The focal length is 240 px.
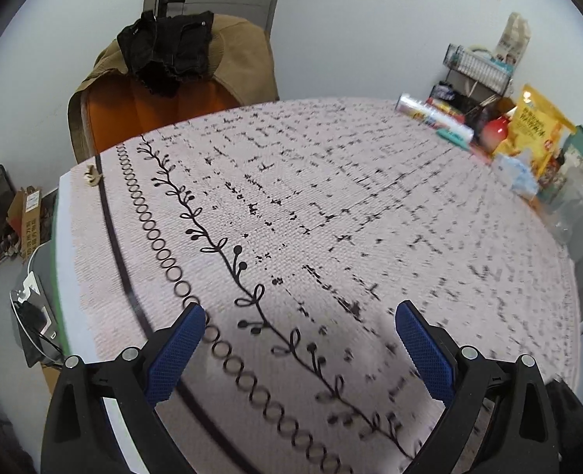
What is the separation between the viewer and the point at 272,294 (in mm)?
142

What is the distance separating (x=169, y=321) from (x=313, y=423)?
9.6 centimetres

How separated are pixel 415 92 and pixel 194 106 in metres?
0.917

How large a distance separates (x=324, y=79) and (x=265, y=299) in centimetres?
139.8

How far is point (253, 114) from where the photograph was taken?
0.306 metres

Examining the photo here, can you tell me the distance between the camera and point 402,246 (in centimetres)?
18.6

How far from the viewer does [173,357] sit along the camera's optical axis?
3.07 inches

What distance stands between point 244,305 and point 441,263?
169 millimetres

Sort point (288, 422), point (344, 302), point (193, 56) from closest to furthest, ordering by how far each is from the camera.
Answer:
point (288, 422)
point (344, 302)
point (193, 56)

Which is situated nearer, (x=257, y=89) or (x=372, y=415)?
(x=372, y=415)

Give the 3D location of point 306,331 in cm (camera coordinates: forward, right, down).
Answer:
(13.0, 0.8, 5.4)

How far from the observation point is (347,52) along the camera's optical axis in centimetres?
96.0

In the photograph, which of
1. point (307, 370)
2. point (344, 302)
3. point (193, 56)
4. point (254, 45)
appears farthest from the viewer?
point (254, 45)

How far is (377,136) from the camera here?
33.1cm

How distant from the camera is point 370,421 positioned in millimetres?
98

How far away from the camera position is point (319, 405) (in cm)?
10.2

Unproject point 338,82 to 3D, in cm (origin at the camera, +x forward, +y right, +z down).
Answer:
(110.6, 25.0, -84.9)

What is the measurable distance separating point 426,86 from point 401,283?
1.052 m

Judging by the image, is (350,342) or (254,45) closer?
(350,342)

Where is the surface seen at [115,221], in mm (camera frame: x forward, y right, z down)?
(154, -141, -12)

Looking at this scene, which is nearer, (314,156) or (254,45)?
(314,156)

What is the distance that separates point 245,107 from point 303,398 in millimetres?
364

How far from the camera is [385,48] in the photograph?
806 millimetres
